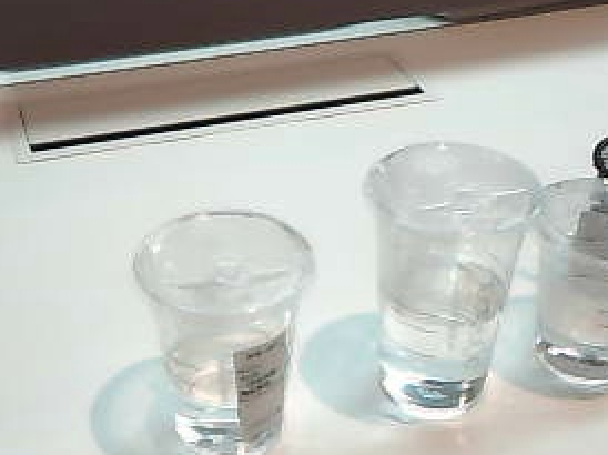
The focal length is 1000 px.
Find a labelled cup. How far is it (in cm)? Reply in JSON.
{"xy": [227, 274], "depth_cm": 52.4}
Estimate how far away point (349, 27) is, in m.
1.099
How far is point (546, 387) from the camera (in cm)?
63.0
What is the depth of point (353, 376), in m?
0.638
